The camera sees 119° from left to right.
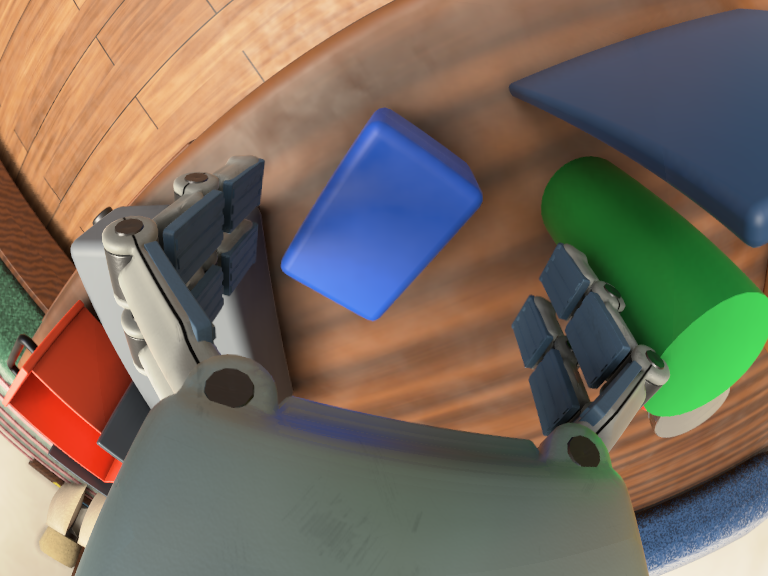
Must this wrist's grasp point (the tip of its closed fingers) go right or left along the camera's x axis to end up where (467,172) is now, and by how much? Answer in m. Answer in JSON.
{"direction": "right", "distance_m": 0.031}

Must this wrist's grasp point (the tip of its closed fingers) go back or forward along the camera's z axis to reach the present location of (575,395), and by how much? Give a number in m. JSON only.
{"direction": "back", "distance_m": 0.037}

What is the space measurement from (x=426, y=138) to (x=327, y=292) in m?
0.089

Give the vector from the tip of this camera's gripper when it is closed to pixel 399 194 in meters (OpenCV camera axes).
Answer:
(-0.001, -0.023, 0.002)

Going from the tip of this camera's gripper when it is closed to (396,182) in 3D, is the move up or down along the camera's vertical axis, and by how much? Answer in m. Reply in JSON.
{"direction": "up", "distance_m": 0.028}

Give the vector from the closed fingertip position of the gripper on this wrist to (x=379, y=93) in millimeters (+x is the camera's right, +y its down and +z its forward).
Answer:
(-10, -83, 22)

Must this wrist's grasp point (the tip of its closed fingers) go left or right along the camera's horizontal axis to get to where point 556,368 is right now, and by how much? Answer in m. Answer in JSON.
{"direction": "right", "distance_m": 0.055}

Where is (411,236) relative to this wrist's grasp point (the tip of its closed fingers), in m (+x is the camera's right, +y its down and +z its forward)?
(0.005, -0.007, 0.014)

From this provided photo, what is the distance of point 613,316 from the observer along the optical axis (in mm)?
102

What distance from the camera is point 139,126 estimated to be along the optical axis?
0.902 meters

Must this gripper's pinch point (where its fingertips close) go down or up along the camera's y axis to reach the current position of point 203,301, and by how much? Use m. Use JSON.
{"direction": "down", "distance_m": 0.020}

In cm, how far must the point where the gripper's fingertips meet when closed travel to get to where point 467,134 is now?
8.0

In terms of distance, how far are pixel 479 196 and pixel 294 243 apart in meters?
0.087

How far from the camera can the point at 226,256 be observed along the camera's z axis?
0.123 meters

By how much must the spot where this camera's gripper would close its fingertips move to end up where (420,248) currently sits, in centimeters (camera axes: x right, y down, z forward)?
(0.9, -0.2, 1.7)

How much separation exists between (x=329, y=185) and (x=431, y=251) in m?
0.054

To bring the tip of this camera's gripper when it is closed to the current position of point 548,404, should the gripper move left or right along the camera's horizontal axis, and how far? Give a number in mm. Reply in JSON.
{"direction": "right", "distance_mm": 51}

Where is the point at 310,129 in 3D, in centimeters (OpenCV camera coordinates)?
(-3.9, -8.5, 18.3)

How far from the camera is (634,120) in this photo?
0.223 feet

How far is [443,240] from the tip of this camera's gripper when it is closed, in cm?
2.4
